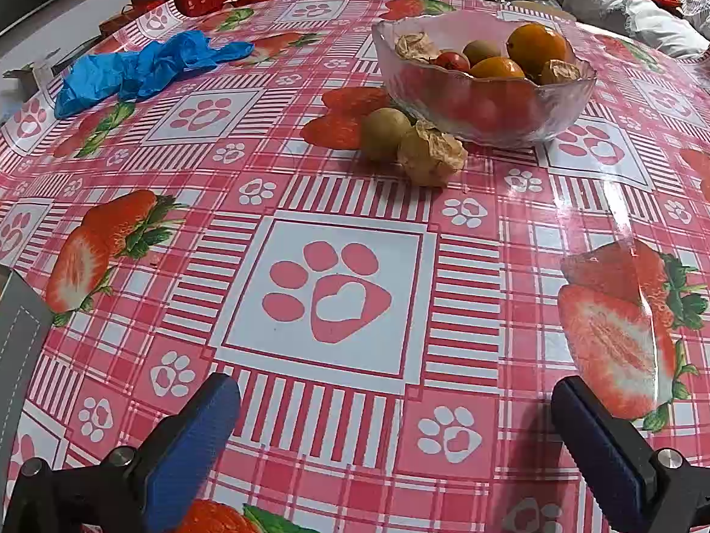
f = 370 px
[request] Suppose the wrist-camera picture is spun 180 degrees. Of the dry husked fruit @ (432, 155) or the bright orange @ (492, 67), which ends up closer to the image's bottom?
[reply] The bright orange.
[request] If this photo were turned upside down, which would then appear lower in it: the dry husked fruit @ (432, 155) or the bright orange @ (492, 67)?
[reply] The bright orange.
